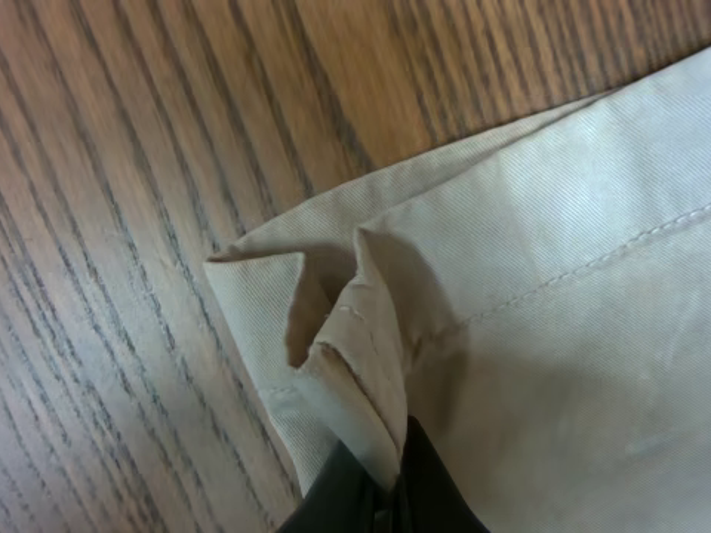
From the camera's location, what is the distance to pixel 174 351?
10.0 cm

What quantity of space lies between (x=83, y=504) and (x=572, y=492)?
0.102 metres

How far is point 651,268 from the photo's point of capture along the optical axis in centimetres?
8.7

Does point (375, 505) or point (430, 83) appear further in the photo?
point (430, 83)

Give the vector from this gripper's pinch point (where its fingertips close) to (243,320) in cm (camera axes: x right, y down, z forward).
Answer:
(-2.8, -2.4, 0.0)

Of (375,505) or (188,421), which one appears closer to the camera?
(375,505)

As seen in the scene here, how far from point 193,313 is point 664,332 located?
0.093 meters

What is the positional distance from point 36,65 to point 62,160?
0.018 m

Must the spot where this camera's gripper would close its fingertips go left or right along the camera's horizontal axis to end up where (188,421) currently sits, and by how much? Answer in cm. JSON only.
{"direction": "left", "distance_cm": 4.0}

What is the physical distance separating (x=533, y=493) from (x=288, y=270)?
0.067 metres

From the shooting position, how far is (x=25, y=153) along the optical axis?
3.86 inches

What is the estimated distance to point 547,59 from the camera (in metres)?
0.086

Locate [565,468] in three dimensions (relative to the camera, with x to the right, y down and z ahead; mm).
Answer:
(42, 41, 94)

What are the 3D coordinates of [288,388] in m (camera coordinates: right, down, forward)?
(-0.013, 0.024, 0.095)

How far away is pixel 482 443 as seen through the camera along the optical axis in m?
0.095

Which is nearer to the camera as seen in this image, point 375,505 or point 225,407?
point 375,505

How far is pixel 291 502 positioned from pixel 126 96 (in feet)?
0.287

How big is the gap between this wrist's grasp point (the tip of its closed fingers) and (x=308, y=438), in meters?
0.015

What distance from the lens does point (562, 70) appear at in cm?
8.6

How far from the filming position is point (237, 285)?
0.094 meters

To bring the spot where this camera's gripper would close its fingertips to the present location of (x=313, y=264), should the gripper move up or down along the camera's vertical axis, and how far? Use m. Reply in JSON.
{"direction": "up", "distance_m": 0.034}

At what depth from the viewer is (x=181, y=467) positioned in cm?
10.2

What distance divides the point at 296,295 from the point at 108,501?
0.202 feet

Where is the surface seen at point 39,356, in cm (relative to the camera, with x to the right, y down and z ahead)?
(-6.4, 1.8, 10.2)

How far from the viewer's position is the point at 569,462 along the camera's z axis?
9.4cm
